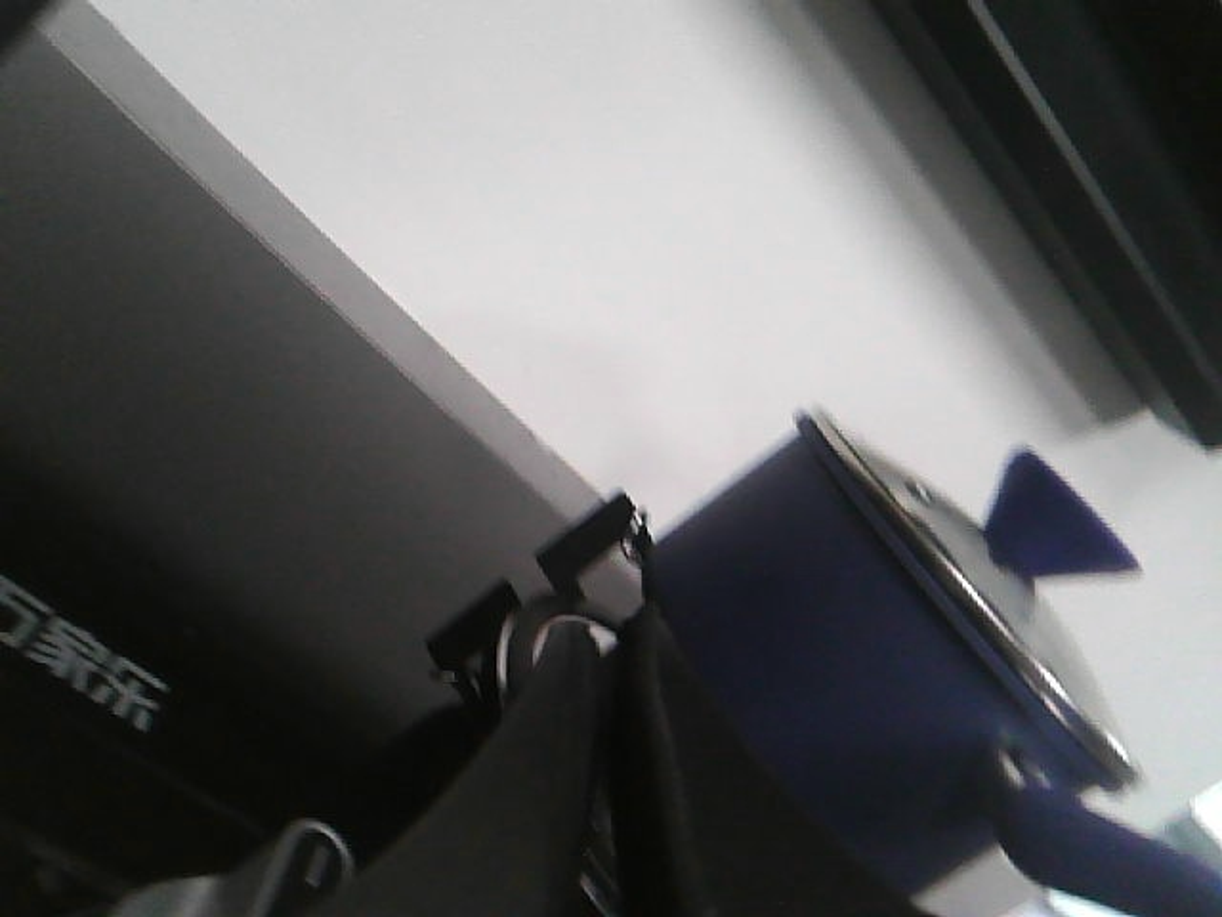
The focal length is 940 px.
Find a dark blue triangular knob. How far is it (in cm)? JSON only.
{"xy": [1054, 522], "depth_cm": 32.5}
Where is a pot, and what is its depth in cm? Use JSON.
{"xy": [821, 660], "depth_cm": 28.2}
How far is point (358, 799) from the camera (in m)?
0.259
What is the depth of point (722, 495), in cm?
35.5
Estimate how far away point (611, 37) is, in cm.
50.4
